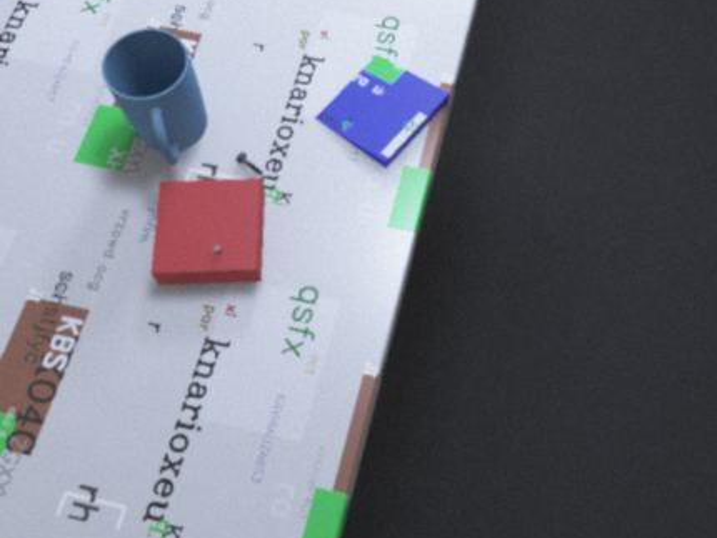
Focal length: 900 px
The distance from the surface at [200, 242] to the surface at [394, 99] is 24.0 centimetres.
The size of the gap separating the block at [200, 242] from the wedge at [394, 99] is 9.2 centimetres.
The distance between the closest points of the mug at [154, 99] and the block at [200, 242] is 1.5 centimetres.
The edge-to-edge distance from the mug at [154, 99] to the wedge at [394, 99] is 10.5 centimetres.
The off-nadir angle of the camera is 23°.
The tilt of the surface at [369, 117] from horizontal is 9°.
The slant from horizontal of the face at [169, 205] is 0°.
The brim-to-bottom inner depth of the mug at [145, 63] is 9.6 centimetres.
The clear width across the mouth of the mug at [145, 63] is 7.4 centimetres.
